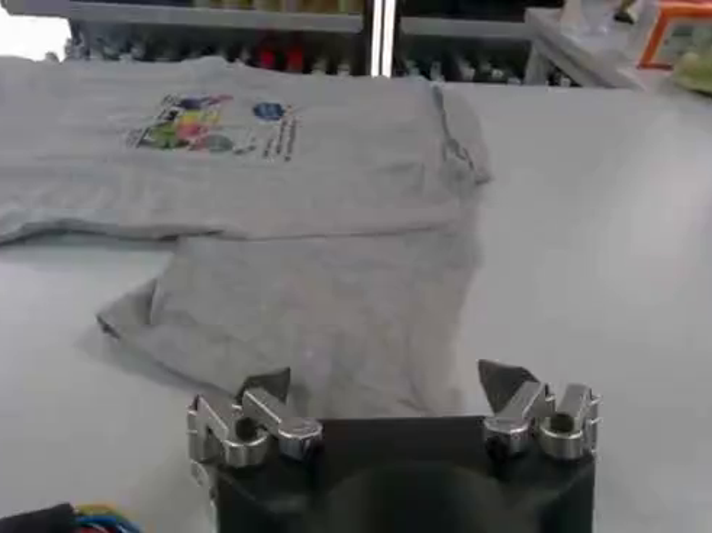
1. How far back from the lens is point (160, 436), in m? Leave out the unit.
0.207
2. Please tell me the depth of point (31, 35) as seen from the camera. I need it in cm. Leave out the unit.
187.7
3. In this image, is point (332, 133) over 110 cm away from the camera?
No.
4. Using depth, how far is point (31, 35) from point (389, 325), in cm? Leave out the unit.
223.6
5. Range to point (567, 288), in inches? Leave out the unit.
11.6
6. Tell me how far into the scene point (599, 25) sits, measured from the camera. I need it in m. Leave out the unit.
0.887
